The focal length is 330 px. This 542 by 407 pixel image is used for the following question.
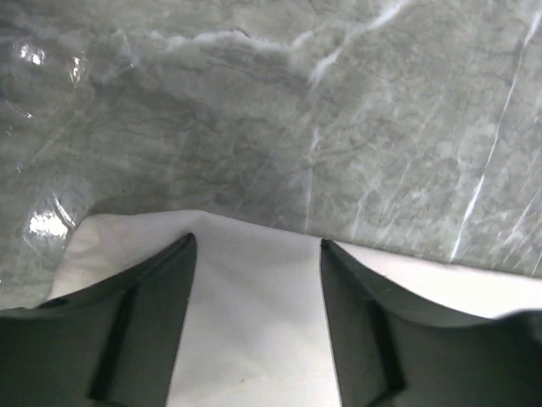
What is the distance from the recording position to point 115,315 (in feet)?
0.25

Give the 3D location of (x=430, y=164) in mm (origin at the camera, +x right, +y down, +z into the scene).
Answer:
(96, -24, 196)

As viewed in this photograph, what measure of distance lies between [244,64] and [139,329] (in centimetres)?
10.8

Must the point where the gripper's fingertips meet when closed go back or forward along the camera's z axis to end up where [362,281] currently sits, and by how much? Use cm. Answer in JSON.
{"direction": "back", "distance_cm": 5.4}

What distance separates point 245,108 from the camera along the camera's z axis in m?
0.14

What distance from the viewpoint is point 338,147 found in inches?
6.64

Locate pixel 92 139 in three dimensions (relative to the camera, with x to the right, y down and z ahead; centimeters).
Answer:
(-6.8, -2.6, 12.7)

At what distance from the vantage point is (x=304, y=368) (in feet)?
0.66

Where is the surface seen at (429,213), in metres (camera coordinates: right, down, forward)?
(0.101, 0.005, 0.208)

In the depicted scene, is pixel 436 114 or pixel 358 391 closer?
pixel 358 391

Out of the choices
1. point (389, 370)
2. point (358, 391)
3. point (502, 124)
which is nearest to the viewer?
point (389, 370)

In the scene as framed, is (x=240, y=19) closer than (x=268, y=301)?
Yes

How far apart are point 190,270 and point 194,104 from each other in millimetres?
70

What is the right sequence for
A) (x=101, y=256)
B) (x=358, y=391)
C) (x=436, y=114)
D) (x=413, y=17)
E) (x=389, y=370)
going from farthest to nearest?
(x=436, y=114) → (x=413, y=17) → (x=101, y=256) → (x=358, y=391) → (x=389, y=370)

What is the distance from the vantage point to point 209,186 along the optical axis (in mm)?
150

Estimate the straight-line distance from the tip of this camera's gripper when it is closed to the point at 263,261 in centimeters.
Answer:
2.6

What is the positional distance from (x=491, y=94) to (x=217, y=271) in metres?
0.19

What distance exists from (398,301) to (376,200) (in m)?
0.12

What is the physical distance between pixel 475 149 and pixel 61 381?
0.763 feet

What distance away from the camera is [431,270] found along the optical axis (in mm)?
226

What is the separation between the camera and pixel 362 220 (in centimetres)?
18.9

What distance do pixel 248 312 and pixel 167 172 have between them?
8.7 cm

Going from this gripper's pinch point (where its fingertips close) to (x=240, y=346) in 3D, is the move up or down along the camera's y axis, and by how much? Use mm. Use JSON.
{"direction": "down", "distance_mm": 61}

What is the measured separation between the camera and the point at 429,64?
6.86 inches

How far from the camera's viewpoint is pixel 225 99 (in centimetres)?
14.1

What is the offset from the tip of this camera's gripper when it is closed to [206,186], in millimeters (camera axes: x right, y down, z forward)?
(-23, -26, 0)

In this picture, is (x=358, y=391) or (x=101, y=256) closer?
(x=358, y=391)
